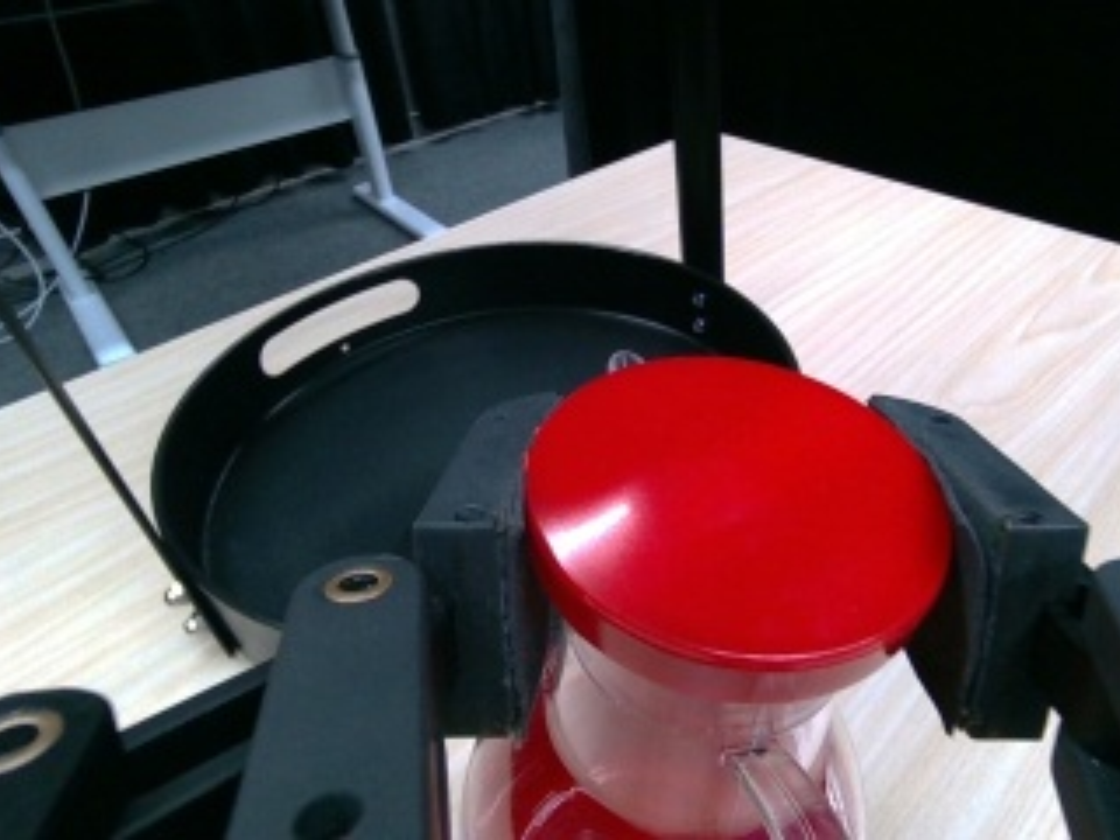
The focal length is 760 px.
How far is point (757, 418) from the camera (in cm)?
9.2
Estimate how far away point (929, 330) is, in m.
0.395
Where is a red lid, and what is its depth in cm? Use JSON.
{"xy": [736, 505], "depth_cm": 8.1}
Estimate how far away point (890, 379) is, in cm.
36.5
